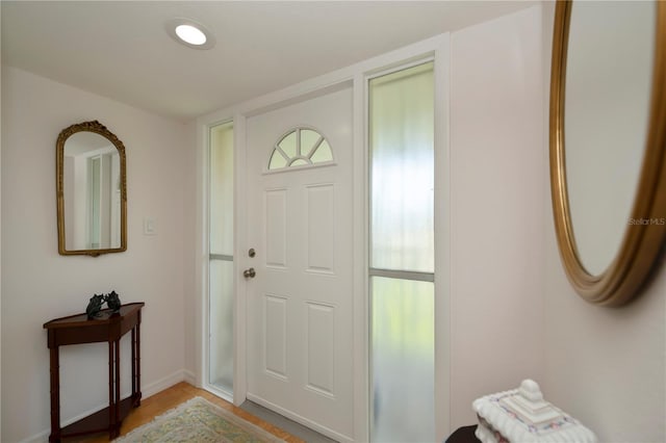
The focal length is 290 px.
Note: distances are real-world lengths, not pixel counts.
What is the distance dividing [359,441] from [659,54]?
74.5 inches

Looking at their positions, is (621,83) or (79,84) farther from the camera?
(79,84)

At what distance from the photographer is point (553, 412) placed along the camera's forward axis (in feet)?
2.47

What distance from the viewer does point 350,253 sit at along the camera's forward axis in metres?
1.70

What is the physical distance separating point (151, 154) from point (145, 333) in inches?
55.6

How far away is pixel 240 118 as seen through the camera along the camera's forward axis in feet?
6.97

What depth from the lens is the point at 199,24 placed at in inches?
50.4

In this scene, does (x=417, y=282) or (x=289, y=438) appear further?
(x=289, y=438)

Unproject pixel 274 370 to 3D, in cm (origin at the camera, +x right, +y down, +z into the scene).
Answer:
(-41, 105, 203)

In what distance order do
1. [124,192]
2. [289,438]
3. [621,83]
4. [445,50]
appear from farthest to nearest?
[124,192] → [289,438] → [445,50] → [621,83]

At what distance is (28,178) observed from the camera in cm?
169

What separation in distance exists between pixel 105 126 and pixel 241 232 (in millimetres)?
1209

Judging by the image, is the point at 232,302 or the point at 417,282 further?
the point at 232,302

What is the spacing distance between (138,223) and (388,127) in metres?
1.99

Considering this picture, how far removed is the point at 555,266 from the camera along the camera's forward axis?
1.05 meters

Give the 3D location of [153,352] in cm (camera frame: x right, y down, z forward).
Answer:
(-143, 104, 229)

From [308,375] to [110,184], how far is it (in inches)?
74.9

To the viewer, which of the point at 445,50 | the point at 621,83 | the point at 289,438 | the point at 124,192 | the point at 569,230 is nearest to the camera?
the point at 621,83

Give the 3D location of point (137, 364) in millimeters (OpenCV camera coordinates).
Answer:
(-1417, 1039, 2094)

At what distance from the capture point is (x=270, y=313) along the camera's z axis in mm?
2039

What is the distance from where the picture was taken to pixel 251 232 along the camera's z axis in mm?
2129

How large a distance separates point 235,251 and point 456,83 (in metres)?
1.72

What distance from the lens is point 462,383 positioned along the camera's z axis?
4.27 feet
